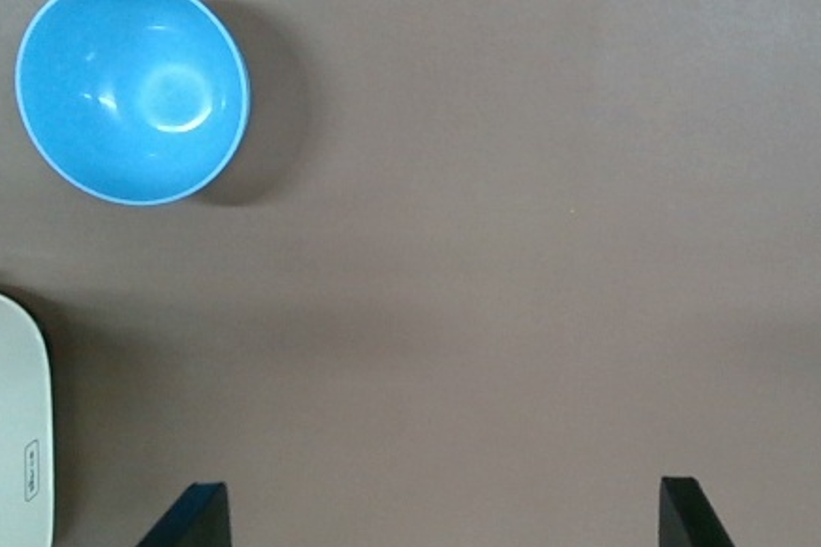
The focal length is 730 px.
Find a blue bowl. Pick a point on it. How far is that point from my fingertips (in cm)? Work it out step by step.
Where the fingertips would meet: at (448, 494), depth ~ 16.4 cm
Blue bowl: at (132, 74), depth ~ 46.6 cm
Forward = object depth - fingertip depth = 46.6 - 16.4 = 30.2 cm
Right of the fingertips ~ -22.3 cm
Down from the fingertips ~ -15.5 cm
Distance = sqrt(forward**2 + right**2 + down**2) = sqrt(30.2**2 + (-22.3)**2 + (-15.5)**2) = 40.6 cm
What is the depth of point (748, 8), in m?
0.476
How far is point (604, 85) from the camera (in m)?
0.483
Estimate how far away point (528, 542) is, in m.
0.543
